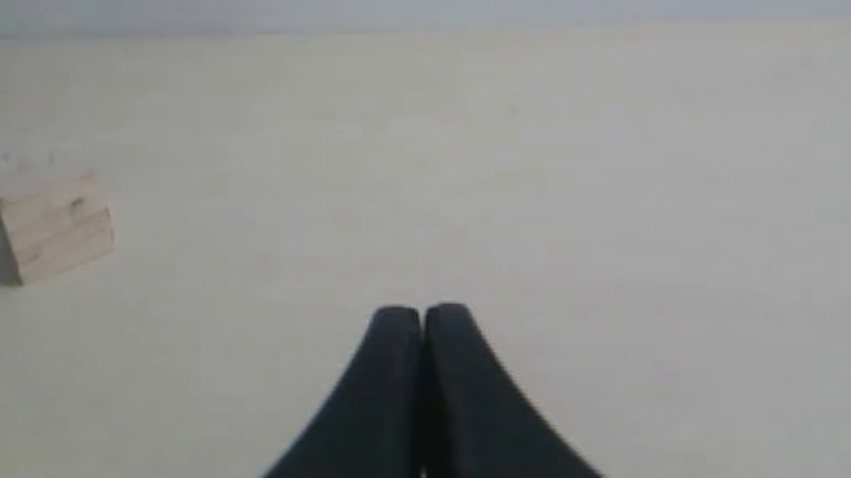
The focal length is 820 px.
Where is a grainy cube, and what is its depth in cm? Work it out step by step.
Pixel: (48, 216)
Edges: (33, 159), (73, 267)
Apparent size = sqrt((73 - 33)^2 + (267 - 159)^2) = 115 px
Physical size ≈ 6.0 cm
Distance from the camera = focal length * physical size / apparent size = 820 * 6.0 / 115 = 42.8 cm
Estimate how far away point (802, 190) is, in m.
0.497
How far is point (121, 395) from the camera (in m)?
0.362
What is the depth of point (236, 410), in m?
0.355
